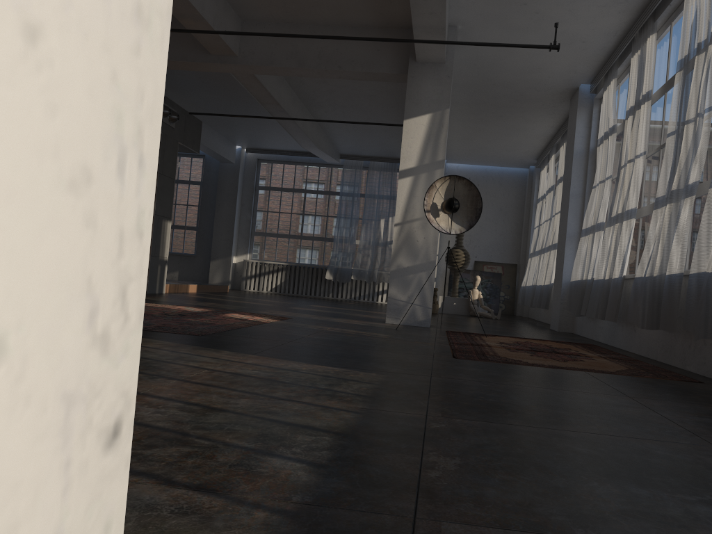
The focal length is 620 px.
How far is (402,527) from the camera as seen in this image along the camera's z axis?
4.20 ft

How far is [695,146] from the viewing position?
5376 millimetres

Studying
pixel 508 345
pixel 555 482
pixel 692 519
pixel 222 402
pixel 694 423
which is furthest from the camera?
pixel 508 345

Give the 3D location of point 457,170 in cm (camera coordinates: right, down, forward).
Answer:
(208, -302, 1692)

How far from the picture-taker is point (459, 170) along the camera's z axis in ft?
55.5

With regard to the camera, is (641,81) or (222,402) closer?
(222,402)

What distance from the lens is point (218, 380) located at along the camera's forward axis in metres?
2.79

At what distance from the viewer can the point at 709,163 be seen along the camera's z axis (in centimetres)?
548

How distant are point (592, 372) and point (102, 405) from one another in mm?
4504

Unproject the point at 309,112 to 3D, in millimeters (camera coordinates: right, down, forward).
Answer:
(-1528, -3525, 12959)

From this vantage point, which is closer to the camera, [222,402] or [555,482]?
[555,482]

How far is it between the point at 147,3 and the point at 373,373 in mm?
3155

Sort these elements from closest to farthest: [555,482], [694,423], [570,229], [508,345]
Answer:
[555,482] → [694,423] → [508,345] → [570,229]

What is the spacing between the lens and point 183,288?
478 inches

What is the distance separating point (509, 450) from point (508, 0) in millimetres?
6595

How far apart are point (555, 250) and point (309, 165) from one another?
8.18 meters

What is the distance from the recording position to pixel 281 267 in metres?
17.0

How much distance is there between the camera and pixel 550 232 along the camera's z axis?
12528 mm

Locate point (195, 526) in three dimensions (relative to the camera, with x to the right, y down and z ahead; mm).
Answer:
(-361, 477, 1193)

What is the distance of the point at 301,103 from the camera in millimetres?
12201

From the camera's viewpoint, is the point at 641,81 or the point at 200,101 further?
the point at 200,101

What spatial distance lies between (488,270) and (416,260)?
9009mm

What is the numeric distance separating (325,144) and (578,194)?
22.7 feet
